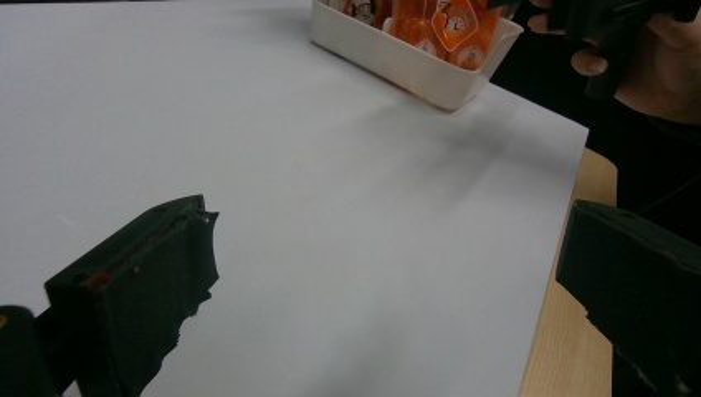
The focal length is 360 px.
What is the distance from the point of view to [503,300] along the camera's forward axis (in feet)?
0.72

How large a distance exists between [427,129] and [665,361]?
0.31 metres

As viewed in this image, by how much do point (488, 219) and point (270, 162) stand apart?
0.557 ft

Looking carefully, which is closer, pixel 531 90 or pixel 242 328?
pixel 242 328

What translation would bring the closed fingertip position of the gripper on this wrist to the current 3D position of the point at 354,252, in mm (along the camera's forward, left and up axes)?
(101, 7, -24)

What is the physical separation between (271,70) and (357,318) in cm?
28.2

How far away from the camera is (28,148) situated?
0.673ft

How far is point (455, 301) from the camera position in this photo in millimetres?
208

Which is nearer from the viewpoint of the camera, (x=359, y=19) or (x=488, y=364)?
(x=488, y=364)

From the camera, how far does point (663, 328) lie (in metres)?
0.07

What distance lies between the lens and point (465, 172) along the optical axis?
0.32 meters

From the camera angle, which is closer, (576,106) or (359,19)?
(359,19)

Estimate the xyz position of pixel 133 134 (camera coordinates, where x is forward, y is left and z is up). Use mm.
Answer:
(238, 145, 43)

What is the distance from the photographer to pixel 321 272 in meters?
0.20

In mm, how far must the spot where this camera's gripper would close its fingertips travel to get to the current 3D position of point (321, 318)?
84

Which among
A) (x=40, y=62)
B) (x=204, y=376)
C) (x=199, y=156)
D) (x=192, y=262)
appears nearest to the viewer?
(x=192, y=262)

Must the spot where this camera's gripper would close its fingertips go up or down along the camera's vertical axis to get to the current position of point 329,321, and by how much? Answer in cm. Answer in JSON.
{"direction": "down", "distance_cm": 5.3}

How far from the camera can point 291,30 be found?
0.47 m

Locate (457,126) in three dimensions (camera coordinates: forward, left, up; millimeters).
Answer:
(388, -115, 78)

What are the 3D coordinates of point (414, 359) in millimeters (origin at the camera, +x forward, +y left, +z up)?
(173, -31, -78)

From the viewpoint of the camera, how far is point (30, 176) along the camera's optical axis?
0.628ft

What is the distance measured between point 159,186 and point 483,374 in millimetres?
205

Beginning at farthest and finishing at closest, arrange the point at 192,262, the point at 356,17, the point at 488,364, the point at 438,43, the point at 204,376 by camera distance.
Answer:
1. the point at 356,17
2. the point at 438,43
3. the point at 488,364
4. the point at 204,376
5. the point at 192,262

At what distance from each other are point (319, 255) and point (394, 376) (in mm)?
74

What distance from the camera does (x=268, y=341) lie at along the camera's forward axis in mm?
161

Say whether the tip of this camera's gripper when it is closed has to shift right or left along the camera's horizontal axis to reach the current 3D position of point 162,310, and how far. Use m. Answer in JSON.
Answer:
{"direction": "left", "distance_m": 0.046}

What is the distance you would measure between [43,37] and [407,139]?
0.32 m
